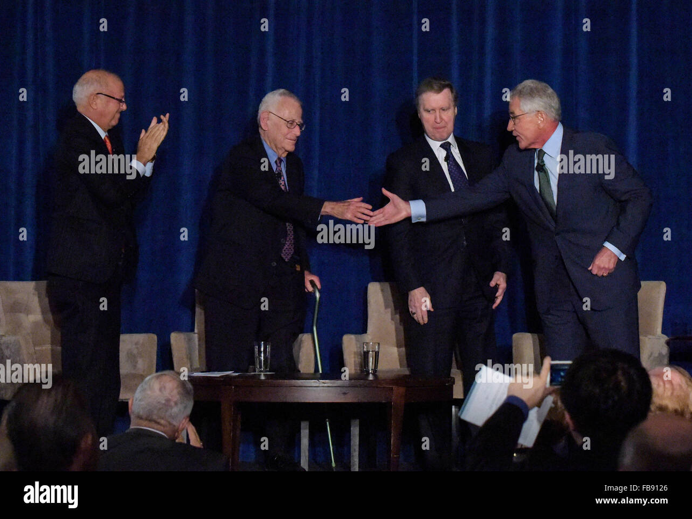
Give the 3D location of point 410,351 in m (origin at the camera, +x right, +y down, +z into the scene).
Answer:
(0.29, 0.41, 3.81)

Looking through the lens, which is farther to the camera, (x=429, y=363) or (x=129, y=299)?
(x=129, y=299)

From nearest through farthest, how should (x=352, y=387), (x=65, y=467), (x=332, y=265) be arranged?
1. (x=65, y=467)
2. (x=352, y=387)
3. (x=332, y=265)

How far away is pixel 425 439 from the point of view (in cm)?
403

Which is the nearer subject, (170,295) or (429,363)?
(429,363)

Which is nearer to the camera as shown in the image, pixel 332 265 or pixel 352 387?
pixel 352 387

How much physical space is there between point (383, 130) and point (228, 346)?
1.57 m

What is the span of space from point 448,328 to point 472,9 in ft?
6.31

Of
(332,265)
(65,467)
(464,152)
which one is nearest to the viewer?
(65,467)

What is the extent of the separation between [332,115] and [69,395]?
3235 mm

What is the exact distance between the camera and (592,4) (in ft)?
15.2

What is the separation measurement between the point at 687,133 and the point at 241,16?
8.24 ft

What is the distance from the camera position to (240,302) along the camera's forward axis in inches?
148

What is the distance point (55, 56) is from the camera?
15.6 feet

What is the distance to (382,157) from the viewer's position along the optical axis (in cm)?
466

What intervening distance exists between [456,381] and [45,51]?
114 inches

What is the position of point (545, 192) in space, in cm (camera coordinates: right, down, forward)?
(81, -27, 344)

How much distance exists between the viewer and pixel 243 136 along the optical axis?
4.69m

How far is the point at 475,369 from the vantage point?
3.80 metres

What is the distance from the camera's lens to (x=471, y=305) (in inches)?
150

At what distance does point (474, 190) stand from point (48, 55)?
2581 millimetres

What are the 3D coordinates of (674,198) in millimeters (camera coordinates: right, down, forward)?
(1762, -328, 4571)

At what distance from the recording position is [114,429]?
4.57m
